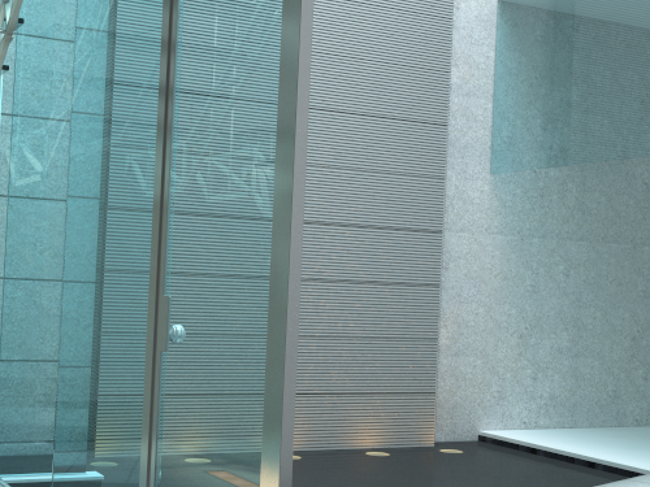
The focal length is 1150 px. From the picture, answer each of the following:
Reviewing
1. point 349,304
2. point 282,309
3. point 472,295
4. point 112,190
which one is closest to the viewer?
point 282,309

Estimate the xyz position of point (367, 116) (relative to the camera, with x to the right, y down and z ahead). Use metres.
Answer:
(0.24, -0.71, 6.43)

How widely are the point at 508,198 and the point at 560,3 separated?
1.25 meters

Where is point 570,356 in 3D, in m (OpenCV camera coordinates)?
(1.57, 0.72, 7.31)

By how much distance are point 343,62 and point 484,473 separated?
2.35m

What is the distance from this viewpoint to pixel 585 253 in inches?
290

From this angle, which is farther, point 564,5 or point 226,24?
point 564,5

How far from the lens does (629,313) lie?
754 cm

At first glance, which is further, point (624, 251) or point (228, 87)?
point (624, 251)

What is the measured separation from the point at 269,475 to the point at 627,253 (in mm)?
5621

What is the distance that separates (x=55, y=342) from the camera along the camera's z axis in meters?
3.97

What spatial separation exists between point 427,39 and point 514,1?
0.69m

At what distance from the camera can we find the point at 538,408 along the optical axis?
23.6ft

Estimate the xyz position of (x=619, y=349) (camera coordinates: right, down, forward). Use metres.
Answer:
(1.93, 0.70, 7.50)

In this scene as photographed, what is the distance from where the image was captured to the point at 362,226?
6.43 m

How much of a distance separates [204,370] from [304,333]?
3.55 metres

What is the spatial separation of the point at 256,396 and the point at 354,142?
4.06m

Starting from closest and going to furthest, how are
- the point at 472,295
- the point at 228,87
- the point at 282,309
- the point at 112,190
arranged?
the point at 282,309
the point at 228,87
the point at 112,190
the point at 472,295

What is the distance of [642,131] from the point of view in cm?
586

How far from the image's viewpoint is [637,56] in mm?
5930

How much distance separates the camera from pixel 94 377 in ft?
11.6

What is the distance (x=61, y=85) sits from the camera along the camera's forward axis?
4.08m

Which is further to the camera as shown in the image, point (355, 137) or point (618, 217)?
point (618, 217)
